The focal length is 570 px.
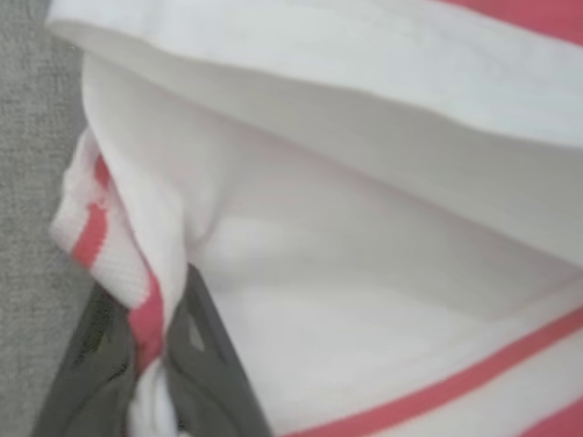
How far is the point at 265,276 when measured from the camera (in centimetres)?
10.2

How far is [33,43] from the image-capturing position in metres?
0.11

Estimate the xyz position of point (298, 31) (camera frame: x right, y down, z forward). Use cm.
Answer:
(0.1, -2.9, 9.2)

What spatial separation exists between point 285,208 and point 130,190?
0.093 ft

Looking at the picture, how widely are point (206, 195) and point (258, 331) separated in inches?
0.99

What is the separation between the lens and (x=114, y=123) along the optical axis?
0.296 ft

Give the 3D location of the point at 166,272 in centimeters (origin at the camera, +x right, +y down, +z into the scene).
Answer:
(-1.9, 0.9, 8.7)

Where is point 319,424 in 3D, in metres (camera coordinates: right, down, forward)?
(0.004, 0.034, 0.096)

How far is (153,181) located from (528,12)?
0.353 ft

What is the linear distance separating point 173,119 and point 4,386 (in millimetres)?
52

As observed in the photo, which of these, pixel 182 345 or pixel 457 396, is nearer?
pixel 182 345

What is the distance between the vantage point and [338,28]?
9.4 centimetres

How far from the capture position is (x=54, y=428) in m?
0.06

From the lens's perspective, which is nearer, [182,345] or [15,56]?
[182,345]

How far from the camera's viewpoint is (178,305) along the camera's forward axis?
0.288 feet

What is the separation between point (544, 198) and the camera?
3.97 inches

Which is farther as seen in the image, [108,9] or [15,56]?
[15,56]

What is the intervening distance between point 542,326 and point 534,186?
31 mm

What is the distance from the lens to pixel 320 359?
0.332 feet

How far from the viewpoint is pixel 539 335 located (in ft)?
0.38
